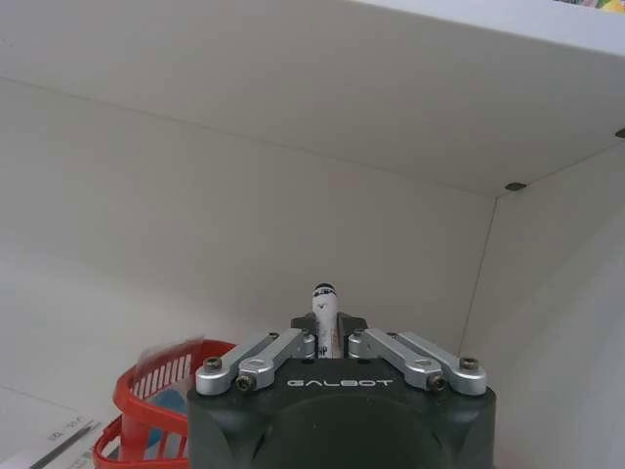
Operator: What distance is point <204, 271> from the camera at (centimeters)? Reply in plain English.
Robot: Relative to the camera, point <204, 271> sits at a depth of 39.9 centimeters.
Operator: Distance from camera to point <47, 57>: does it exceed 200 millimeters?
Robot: yes
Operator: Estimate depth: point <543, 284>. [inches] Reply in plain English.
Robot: The distance from the camera to point <543, 284> is 10.1 inches.
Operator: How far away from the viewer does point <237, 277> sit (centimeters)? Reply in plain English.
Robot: The camera sees point <237, 277> at a depth of 39.6 centimeters.
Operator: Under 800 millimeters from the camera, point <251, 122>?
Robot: yes
